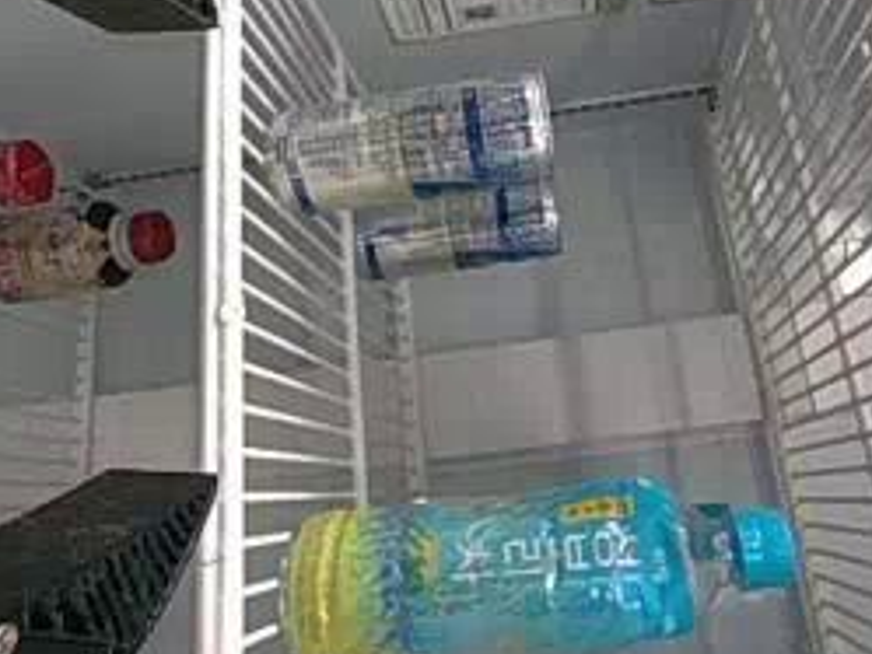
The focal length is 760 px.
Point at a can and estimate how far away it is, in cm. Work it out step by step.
Position in the image: (397, 148)
Opposite edges: (269, 169), (549, 123)
Size in pixels = √((549 − 269)² + (169 − 123)²) = 284 px
True size ≈ 13.2 cm
Depth = focal length × true size / size in pixels = 760 × 13.2 / 284 = 35.3 cm
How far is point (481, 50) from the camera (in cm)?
55.6
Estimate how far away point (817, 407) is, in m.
0.508
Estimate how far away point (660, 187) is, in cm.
66.1
